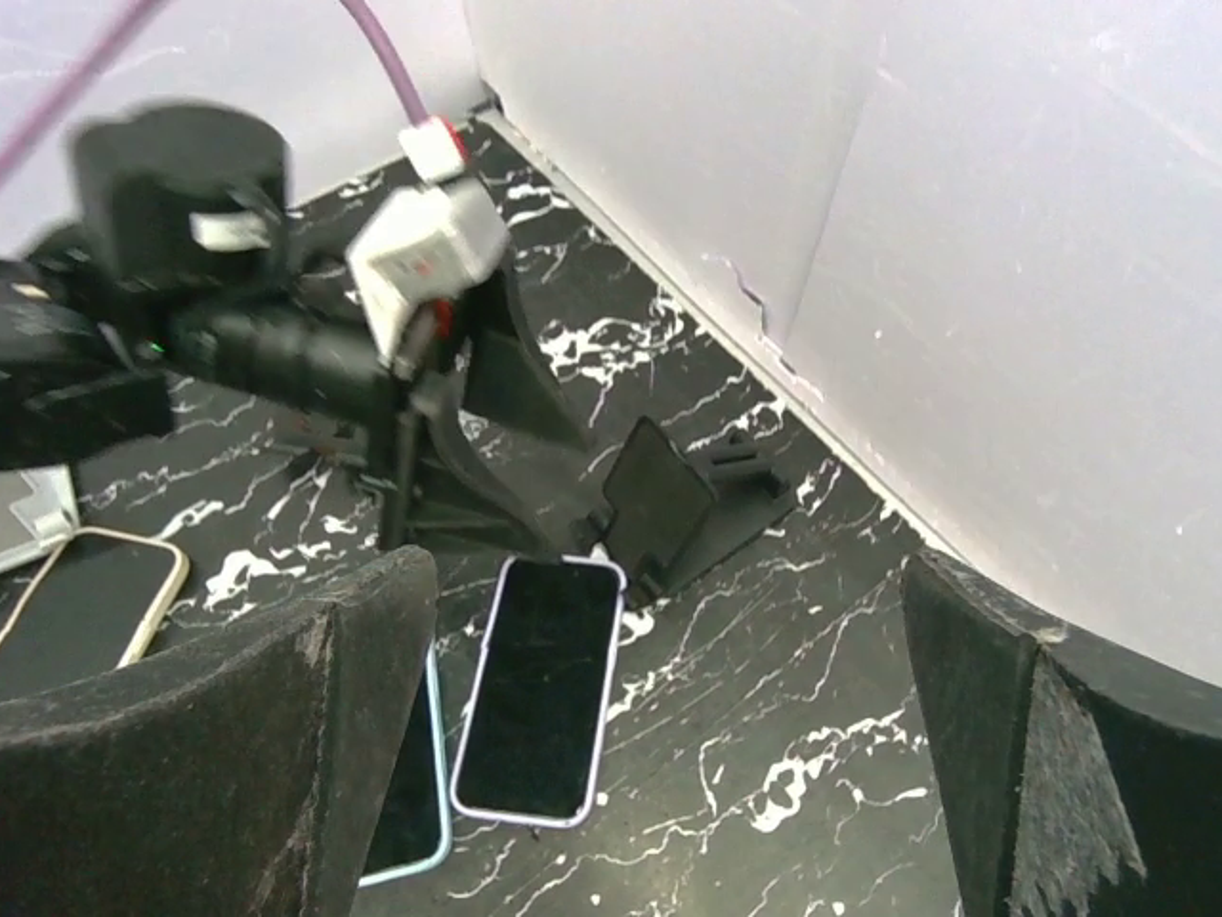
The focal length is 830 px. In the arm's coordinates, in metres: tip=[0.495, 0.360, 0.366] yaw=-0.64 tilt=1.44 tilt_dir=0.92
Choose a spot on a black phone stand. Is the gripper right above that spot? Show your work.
Black phone stand: at (699, 501)
Spot straight below the gripper: (658, 846)
Offset right in the image ≈ 0.019 m
Offset up in the image ≈ 0.157 m
Image right, in the arm's axes = (cos(yaw), sin(yaw)) = (cos(-0.64), sin(-0.64)) = (0.802, -0.597)
Image up, in the arm's axes = (-sin(yaw), cos(yaw)) = (0.597, 0.802)
Move = offset right · image right + offset up · image up = 0.019 · (0.802, -0.597) + 0.157 · (0.597, 0.802) = (0.109, 0.115) m
Target = tip + move = (0.495, 0.360) + (0.109, 0.115) = (0.604, 0.475) m
Distance to move = √(0.109² + 0.115²) = 0.158 m
Lined up (within 0.02 m)? 0.158 ≥ 0.02, so no
